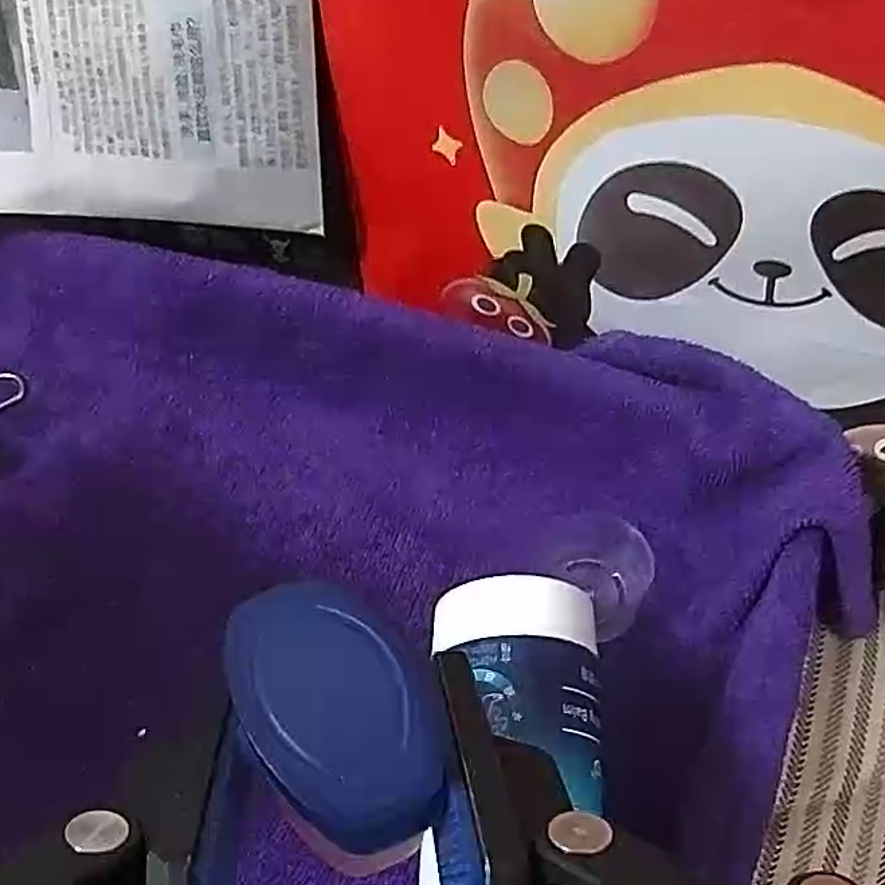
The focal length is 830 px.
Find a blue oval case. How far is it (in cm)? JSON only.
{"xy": [339, 712], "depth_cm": 9.3}
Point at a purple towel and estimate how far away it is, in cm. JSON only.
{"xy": [220, 433], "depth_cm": 23.7}
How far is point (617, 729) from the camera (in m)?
0.174
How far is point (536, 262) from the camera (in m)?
0.198
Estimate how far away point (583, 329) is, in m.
0.206
